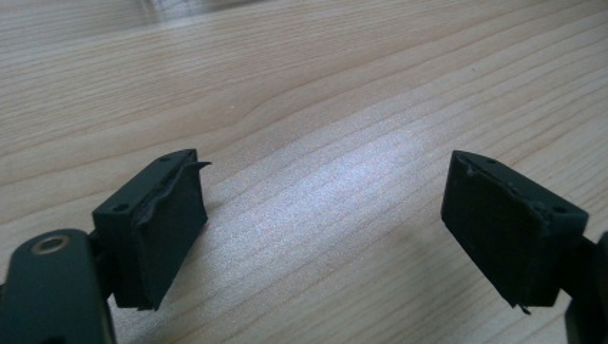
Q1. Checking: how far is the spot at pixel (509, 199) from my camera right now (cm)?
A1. 7.2 cm

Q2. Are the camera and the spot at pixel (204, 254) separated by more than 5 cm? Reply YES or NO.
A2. YES

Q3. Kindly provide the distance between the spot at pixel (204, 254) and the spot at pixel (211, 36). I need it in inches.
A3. 4.0 in

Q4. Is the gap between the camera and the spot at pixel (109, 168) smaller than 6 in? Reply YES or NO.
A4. YES

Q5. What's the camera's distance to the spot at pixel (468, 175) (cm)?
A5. 8.6 cm

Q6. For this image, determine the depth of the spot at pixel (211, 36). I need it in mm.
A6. 144 mm

